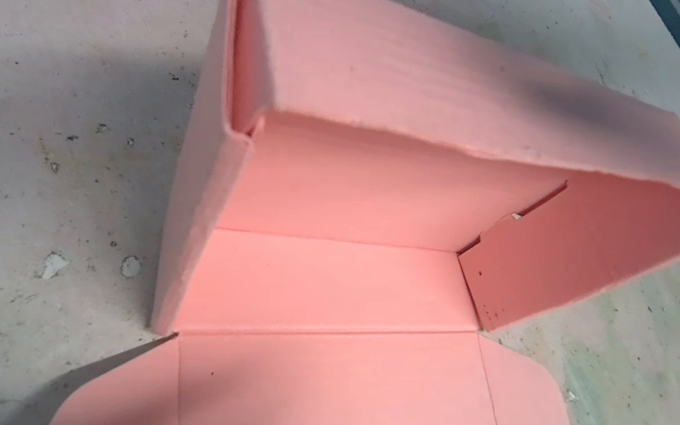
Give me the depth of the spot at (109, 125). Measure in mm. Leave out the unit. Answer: 161
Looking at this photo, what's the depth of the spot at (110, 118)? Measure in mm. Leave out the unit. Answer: 162
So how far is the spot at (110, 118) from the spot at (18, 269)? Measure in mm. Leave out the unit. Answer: 63
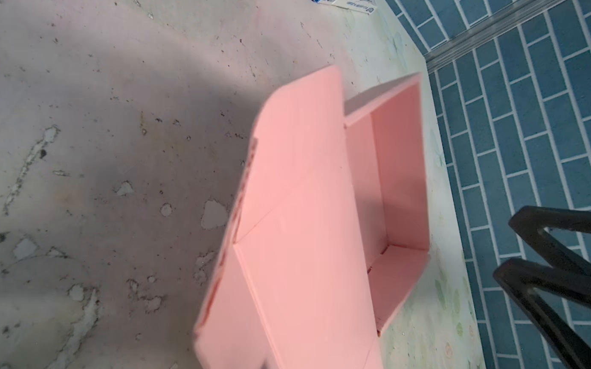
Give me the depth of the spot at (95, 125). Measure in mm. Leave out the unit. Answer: 139
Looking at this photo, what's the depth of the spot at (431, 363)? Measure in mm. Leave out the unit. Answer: 378
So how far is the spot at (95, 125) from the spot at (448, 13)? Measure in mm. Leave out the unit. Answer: 811
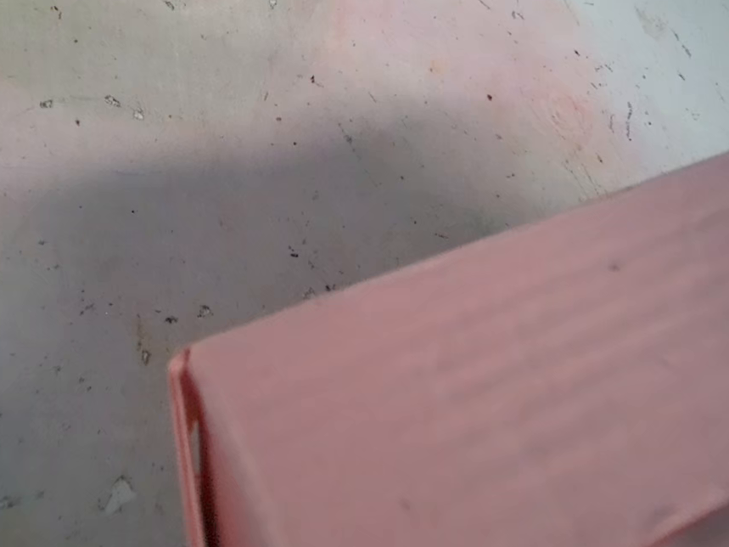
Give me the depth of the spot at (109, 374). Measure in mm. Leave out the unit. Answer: 146
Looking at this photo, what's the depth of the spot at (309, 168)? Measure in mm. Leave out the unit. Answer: 213
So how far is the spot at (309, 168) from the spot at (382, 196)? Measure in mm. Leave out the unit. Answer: 33
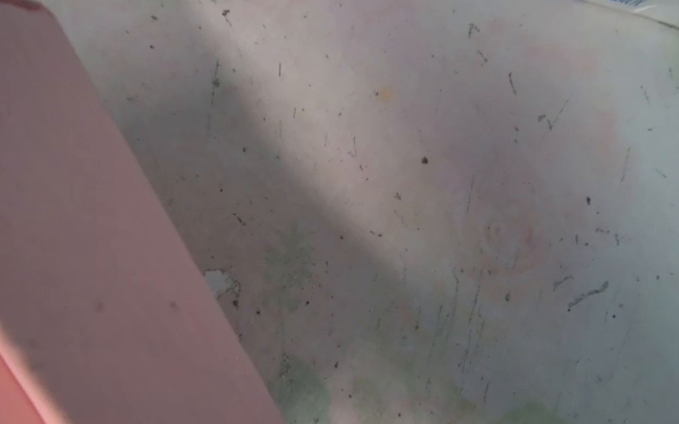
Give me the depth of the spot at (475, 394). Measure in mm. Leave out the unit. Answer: 177
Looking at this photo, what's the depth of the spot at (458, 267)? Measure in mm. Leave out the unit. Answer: 179
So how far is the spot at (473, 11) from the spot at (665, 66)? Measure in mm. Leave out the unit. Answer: 122
